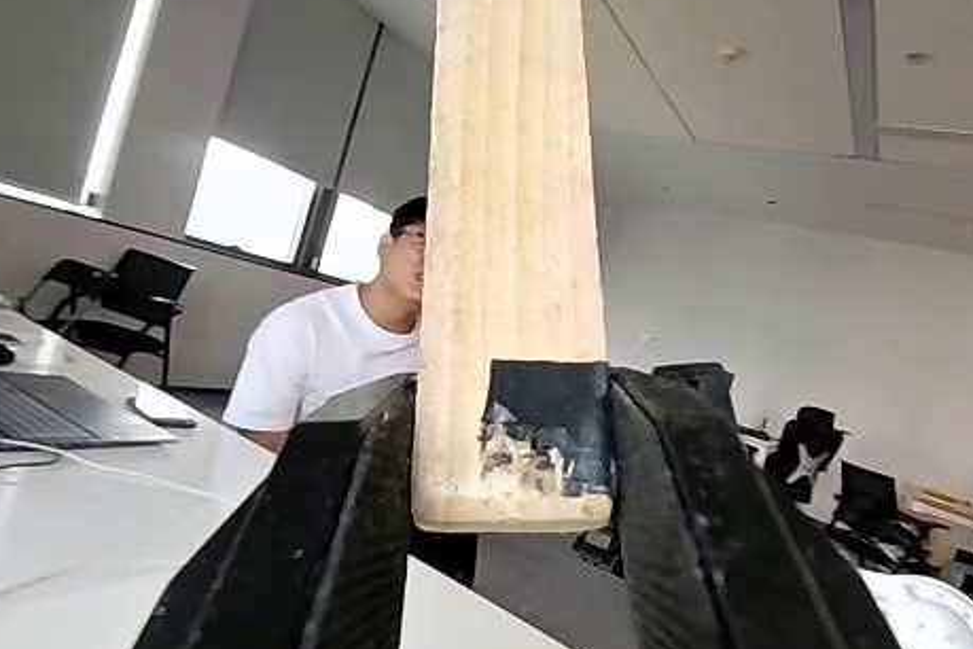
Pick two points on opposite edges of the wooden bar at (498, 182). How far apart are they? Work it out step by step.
True size ≈ 2.8 cm
Opposite edges: (429, 182), (592, 182)
Size in the image = 592 − 429 = 163 px
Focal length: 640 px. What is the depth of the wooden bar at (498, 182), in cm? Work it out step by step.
Distance = focal length × true size ÷ size in the image = 640 × 2.8 ÷ 163 = 11.0 cm
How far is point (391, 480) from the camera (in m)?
0.08
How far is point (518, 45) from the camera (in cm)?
12.0
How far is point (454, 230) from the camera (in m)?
0.11
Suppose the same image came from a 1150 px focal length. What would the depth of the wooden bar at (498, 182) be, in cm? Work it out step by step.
Distance = focal length × true size ÷ size in the image = 1150 × 2.8 ÷ 163 = 19.8 cm
